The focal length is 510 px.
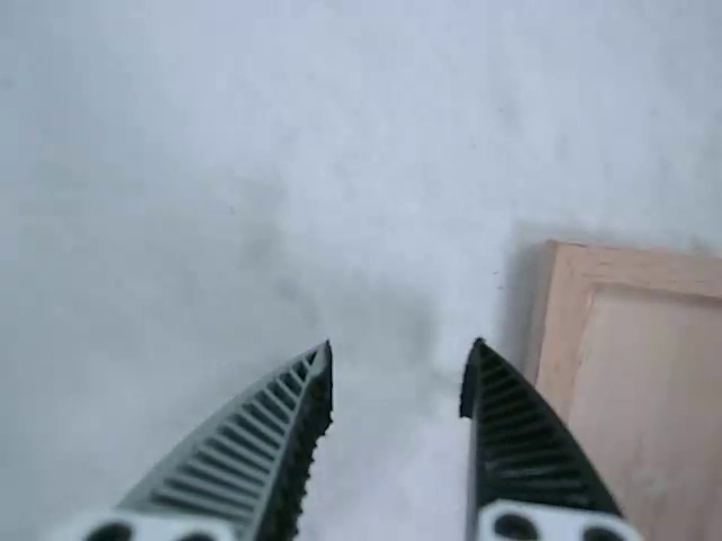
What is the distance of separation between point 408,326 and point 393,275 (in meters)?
0.014

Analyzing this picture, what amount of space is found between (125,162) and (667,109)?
0.456ft

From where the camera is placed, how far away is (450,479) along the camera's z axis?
0.142m

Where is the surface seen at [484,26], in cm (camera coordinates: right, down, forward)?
(3.1, -6.1, 12.7)

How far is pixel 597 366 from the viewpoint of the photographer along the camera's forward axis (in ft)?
0.447

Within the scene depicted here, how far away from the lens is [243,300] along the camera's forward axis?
13.7 cm

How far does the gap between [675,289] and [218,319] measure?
11.8cm

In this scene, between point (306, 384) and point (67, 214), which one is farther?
point (67, 214)

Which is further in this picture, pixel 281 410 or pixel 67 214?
pixel 67 214

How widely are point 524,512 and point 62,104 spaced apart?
0.141m

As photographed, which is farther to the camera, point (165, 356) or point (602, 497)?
point (165, 356)

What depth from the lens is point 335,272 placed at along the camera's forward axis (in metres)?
0.136

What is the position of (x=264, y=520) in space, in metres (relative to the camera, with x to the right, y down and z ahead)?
(-0.015, 0.038, 0.078)

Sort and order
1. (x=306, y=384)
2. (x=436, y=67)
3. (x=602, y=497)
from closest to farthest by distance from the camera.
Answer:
(x=602, y=497), (x=306, y=384), (x=436, y=67)

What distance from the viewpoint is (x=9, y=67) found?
0.433 ft

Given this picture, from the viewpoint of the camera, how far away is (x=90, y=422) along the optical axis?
0.143 meters

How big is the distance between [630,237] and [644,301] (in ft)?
0.057

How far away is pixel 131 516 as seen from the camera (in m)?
0.075

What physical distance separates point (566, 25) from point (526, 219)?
4.8 cm

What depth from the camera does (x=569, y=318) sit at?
128 millimetres

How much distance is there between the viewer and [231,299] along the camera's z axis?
5.41 inches

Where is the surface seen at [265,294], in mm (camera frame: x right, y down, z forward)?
(-26, 6, 137)

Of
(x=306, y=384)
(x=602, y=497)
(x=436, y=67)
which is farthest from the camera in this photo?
(x=436, y=67)
